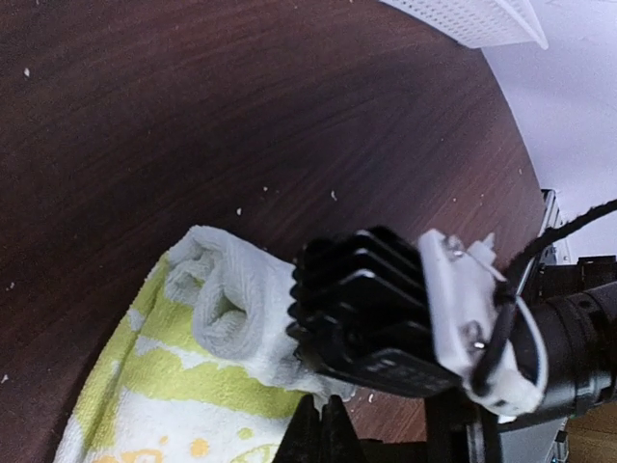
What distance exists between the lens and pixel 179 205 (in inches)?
6.27

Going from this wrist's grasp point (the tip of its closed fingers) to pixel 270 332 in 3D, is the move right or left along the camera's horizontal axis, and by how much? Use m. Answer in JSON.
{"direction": "left", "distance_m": 0.020}

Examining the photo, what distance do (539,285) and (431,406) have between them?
38.1 cm

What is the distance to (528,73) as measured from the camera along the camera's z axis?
0.39m

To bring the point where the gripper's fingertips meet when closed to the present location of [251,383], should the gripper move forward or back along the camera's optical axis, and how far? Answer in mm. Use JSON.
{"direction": "forward", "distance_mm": 66}

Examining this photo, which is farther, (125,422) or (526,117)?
(526,117)

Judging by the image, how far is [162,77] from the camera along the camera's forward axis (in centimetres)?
15.5

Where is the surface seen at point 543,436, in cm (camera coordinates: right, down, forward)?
(45.0, 38.8, 45.4)

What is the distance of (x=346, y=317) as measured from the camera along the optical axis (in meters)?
0.06

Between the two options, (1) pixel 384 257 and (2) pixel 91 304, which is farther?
(2) pixel 91 304

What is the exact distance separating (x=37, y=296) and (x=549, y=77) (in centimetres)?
63.1

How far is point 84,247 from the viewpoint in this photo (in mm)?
130

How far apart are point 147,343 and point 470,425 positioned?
5.47 inches

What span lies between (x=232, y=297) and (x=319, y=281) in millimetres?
65

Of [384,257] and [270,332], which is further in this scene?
[270,332]

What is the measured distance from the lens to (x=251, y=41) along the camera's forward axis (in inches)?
7.37

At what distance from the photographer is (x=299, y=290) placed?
0.242 feet

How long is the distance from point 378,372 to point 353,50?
0.26 meters

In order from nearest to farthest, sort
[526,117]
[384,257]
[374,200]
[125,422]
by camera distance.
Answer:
1. [384,257]
2. [125,422]
3. [374,200]
4. [526,117]

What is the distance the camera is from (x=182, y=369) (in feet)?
0.44

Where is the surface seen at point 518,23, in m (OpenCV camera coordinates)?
(0.214, -0.230, 0.244)

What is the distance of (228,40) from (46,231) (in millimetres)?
157

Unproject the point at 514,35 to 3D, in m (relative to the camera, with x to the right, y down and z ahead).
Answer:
(0.232, -0.241, 0.279)

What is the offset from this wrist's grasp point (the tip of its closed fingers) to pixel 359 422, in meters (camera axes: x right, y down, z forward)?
(0.030, 0.081, 0.119)

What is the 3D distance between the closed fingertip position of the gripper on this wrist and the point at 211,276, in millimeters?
69

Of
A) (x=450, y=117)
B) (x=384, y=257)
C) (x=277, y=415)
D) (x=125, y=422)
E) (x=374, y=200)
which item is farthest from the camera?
(x=450, y=117)

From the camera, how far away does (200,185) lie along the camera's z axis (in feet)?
0.54
